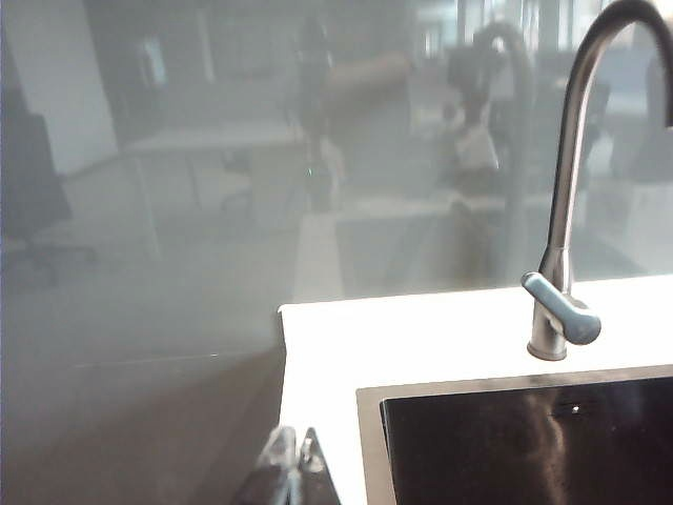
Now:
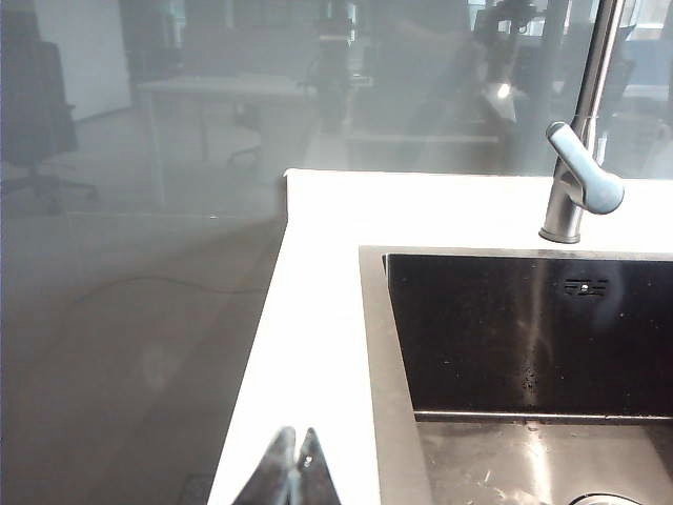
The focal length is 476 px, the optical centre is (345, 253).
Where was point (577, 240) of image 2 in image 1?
[565, 355]
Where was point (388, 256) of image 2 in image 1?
[385, 401]
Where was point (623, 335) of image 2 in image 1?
[617, 446]
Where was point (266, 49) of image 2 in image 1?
[251, 204]
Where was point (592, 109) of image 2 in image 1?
[564, 239]
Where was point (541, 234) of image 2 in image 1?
[528, 349]
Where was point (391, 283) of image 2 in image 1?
[389, 427]
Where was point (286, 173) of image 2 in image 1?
[280, 308]
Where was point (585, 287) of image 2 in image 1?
[576, 409]
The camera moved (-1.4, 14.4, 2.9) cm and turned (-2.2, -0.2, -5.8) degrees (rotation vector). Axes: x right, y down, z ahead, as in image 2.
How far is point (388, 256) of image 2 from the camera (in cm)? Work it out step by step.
Match in image 1: (385, 401)
Lens distortion: small
Without the rotation = (385, 401) rotated by (2.2, 0.2, 5.8) degrees = (372, 385)
Disparity in y = 385 - 256 = 129 px
Pixels from centre = 385 - 253 = 132 px
Depth = (focal length * move down - pixels from centre * move ahead) / disparity = (476 * 14.4 - 132 * 2.9) / 129 = (6854.4 - 382.8) / 129 = 6471.6 / 129 = 50.2 cm
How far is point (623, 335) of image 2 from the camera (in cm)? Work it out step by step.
Match in image 1: (617, 446)
Lens distortion: small
Without the rotation = (617, 446) rotated by (2.2, 0.2, 5.8) degrees = (595, 451)
Disparity in y = 451 - 335 = 116 px
Pixels from centre = 451 - 253 = 198 px
Depth = (focal length * move down - pixels from centre * move ahead) / disparity = (476 * 14.4 - 198 * 2.9) / 116 = (6854.4 - 574.2) / 116 = 6280.2 / 116 = 54.1 cm
